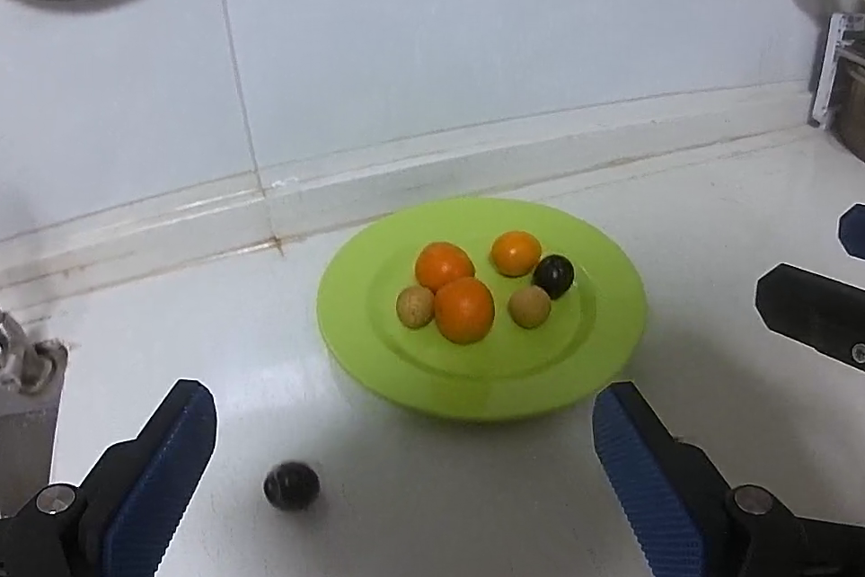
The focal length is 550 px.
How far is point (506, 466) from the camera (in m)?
0.273
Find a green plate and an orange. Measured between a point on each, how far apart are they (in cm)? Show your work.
Green plate: at (517, 374), depth ≈ 31.6 cm
Orange: at (463, 305), depth ≈ 32.4 cm
Offset in the image plane ≈ 5.2 cm
Depth offset = 32.4 - 31.6 = 0.8 cm
Total distance = √(offset in the image plane² + depth offset²) = √(5.2² + 0.8²) = 5.3 cm
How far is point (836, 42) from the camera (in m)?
0.520
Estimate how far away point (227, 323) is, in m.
0.379
